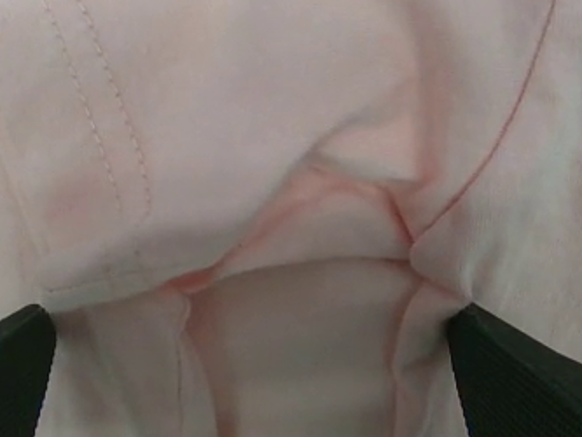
lens-to-point at column 491, row 39 distance	5.6 in
lens-to-point at column 306, row 259 distance	5.8 in
lens-to-point at column 256, row 117 distance	5.6 in
lens-to-point at column 343, row 352 distance	6.1 in
lens-to-point at column 446, row 16 distance	5.5 in
